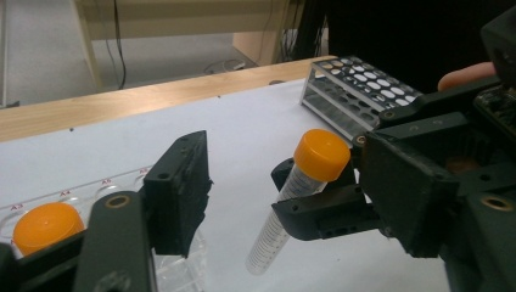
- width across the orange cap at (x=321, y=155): 0.02 metres
